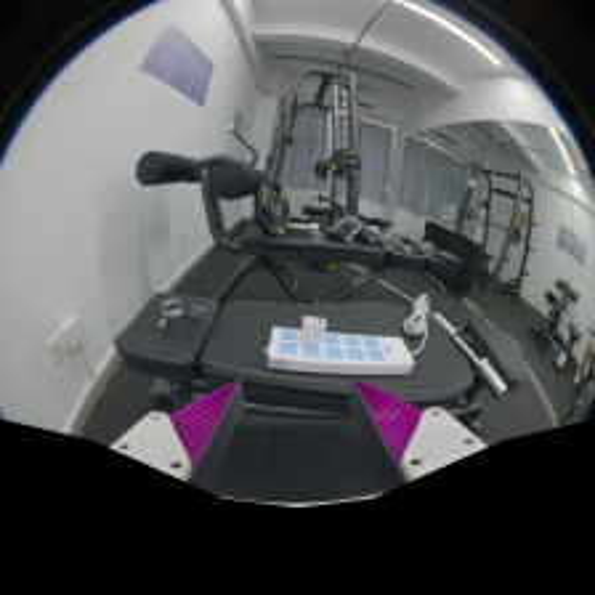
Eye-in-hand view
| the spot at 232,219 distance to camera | 329.4 cm. |
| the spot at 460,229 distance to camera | 372.9 cm. |
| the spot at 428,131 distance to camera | 323.2 cm. |
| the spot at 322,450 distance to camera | 73.1 cm. |
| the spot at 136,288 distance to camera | 107.5 cm. |
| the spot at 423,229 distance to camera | 455.8 cm. |
